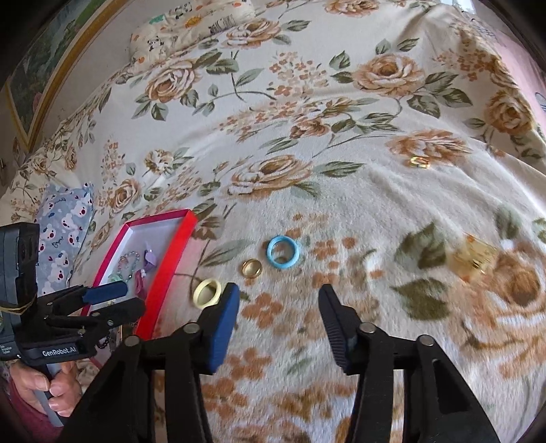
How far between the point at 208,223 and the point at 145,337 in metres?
0.197

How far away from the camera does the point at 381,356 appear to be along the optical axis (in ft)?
0.193

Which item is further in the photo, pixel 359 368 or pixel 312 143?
pixel 312 143

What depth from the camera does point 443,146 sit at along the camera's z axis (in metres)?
0.236

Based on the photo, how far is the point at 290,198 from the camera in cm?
27.5

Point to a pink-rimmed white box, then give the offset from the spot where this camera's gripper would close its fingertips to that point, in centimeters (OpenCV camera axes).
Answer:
(177, 245), offset (-14.7, -1.8, 15.6)

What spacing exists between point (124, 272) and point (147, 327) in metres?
0.172

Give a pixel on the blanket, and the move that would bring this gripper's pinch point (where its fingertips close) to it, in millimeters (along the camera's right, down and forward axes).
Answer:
(341, 153), offset (101, -162, 175)

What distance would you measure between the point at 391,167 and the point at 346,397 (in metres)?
0.266

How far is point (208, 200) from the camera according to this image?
361 millimetres

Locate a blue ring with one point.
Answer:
(282,252)

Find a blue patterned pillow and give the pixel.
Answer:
[63,218]

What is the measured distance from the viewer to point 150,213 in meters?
0.450

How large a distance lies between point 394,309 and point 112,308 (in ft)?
0.740

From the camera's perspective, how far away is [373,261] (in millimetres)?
177

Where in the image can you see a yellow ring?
(207, 293)

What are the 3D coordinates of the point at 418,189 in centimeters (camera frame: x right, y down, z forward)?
(16.6, -5.1, 20.2)

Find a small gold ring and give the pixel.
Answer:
(252, 268)

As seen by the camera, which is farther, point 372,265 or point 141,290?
point 141,290

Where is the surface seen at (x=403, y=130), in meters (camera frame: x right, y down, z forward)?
(0.228, -0.186, 0.295)

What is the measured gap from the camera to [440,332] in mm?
108

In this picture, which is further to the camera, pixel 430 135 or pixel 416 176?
pixel 430 135

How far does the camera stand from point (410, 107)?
33.3 centimetres
